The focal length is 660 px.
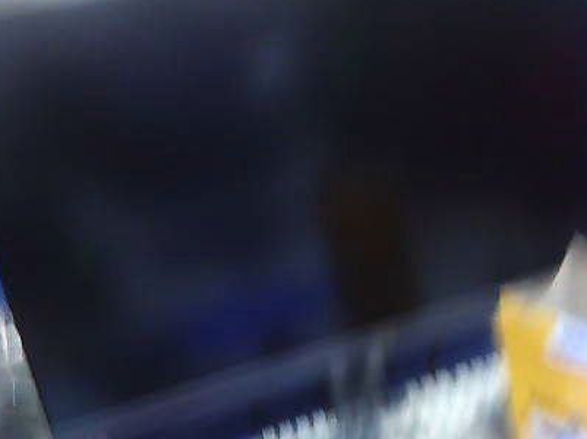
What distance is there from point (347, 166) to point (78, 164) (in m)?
0.225

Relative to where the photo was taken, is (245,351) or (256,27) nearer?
(256,27)

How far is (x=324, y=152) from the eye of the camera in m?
0.573

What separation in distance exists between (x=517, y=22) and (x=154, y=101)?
0.330 metres

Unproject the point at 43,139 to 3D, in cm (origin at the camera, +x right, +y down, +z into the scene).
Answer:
(-18.9, -6.0, 50.0)

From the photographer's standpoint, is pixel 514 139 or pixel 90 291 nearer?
pixel 90 291

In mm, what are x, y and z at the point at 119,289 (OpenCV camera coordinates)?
(-144, 58, 548)

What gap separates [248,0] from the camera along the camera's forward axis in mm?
523

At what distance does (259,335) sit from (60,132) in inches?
9.61

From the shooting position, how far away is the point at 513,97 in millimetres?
617

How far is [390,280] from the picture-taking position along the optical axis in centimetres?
62.3

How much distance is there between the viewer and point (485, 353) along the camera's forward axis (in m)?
0.812

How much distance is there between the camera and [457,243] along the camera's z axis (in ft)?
2.086

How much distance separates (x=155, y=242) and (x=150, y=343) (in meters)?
0.090

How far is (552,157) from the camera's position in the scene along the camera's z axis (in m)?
0.646

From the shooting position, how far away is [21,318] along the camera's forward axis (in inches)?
20.81

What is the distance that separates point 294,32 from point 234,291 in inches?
8.84

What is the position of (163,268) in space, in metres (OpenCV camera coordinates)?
(-0.109, 0.041, 0.555)

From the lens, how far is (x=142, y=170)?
0.529m

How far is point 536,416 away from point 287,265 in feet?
0.784
